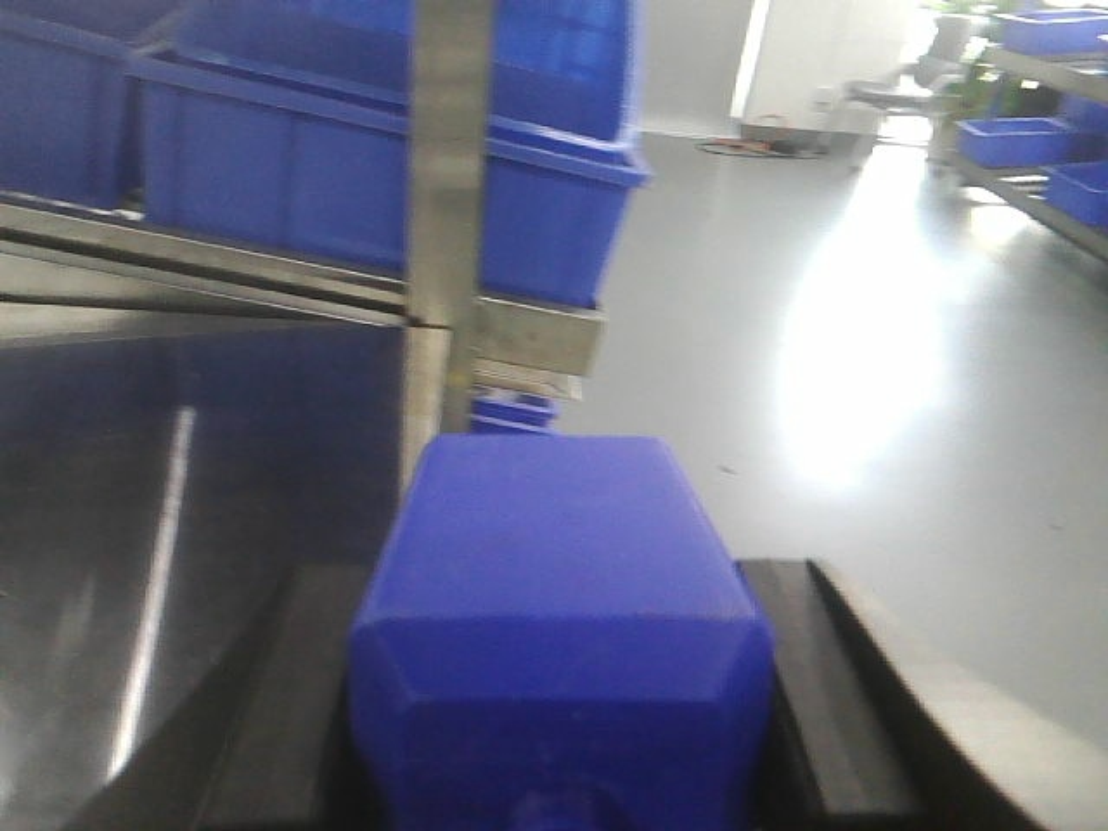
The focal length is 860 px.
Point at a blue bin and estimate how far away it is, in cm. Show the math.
Location: (563, 641)
Opposite edges: (352, 633), (769, 633)
Size in pixels = 769 - 352 = 417 px
Actual size ≈ 3.9 cm
Distance = focal length × actual size / size in pixels = 860 × 3.9 / 417 = 8.0 cm
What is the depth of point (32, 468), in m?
0.53
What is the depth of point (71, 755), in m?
0.36
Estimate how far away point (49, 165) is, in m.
0.81
